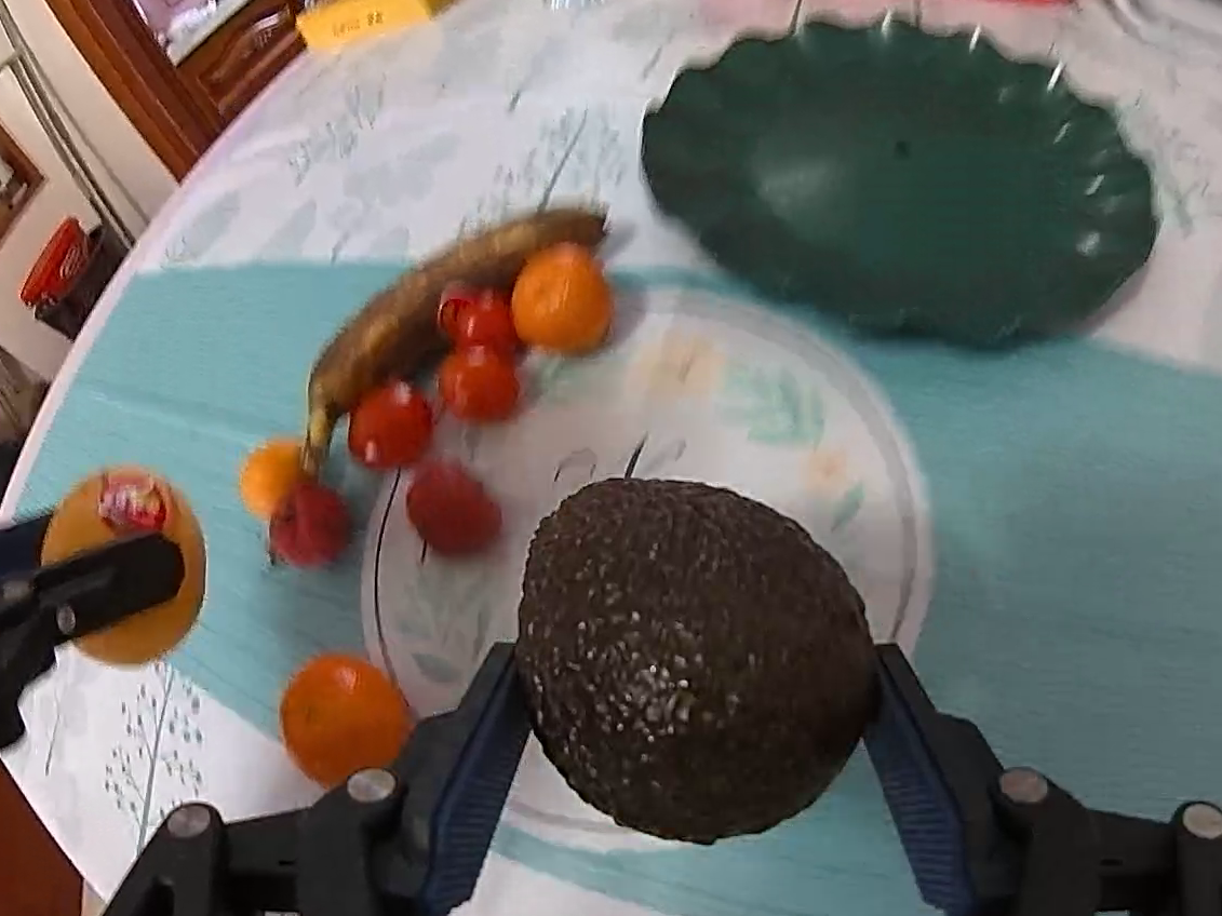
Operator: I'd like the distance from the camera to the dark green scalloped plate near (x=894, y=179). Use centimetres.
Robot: ~26.6 centimetres
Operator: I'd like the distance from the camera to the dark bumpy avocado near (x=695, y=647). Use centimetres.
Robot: ~9.4 centimetres
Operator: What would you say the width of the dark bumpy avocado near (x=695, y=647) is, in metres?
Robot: ~0.060 metres
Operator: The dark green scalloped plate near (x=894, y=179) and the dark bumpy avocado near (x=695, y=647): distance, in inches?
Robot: ~9.9 inches
